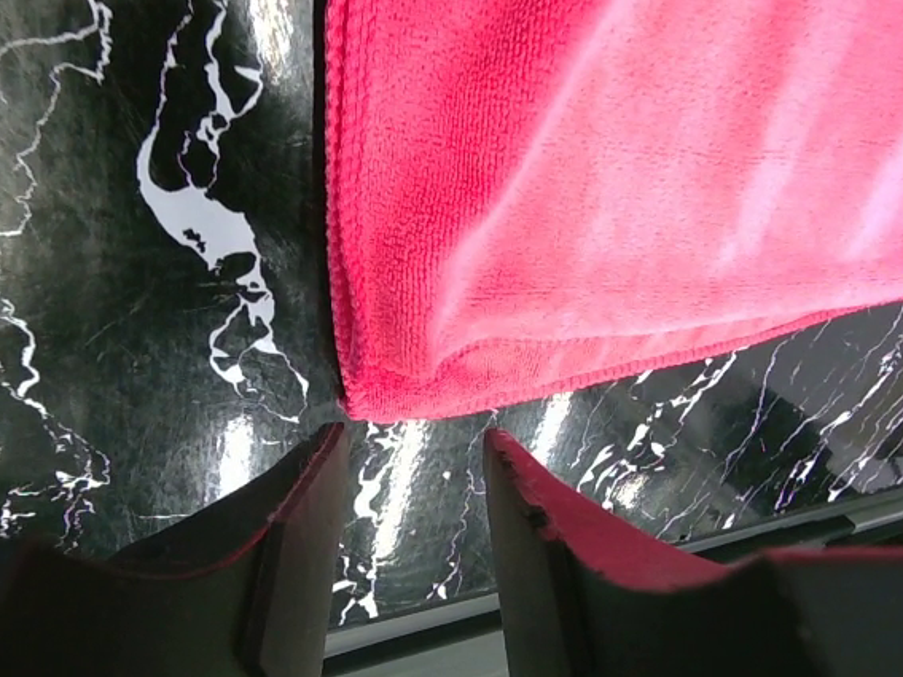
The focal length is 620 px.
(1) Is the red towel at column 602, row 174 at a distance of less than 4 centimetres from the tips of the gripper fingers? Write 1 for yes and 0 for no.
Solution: 0
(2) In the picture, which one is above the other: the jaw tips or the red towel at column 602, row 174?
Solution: the red towel at column 602, row 174
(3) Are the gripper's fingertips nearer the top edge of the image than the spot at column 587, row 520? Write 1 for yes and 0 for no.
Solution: 1
